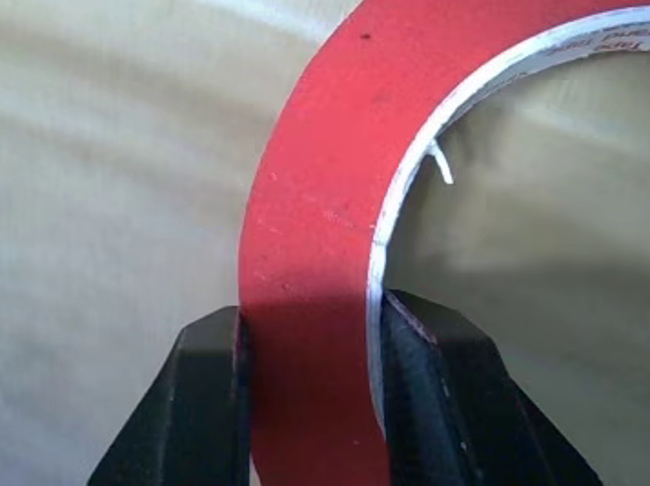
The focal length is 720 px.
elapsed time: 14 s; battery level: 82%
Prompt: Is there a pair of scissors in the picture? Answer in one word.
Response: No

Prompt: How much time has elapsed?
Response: 14 seconds have elapsed.

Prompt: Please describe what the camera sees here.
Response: Two black gripper fingers are on either side of the band of a red roll of tape with a pale inner core. The roll is only partly in view, and behind it is a plain, light beige surface with soft shadows.

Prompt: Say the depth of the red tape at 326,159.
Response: It's 9.5 cm away.

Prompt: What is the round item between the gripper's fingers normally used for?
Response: It is normally used for sticking, sealing or holding things together.

